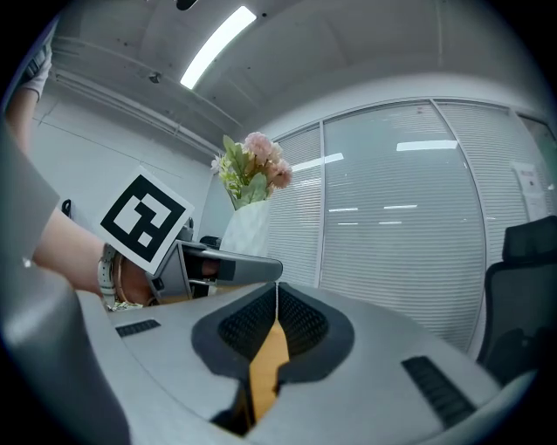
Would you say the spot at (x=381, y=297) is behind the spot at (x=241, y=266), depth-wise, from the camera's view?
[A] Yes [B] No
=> A
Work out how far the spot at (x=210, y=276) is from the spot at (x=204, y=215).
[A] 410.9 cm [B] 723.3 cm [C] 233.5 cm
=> C
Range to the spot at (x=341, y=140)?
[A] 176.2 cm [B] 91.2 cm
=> B
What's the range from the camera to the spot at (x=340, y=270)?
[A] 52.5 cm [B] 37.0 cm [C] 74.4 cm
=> C
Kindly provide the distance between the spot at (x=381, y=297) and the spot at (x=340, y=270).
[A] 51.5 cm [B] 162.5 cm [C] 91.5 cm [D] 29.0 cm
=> D
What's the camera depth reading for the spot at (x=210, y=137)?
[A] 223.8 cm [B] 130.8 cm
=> A
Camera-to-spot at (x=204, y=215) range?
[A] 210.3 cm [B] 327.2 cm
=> A
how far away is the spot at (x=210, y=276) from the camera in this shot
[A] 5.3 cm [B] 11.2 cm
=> B
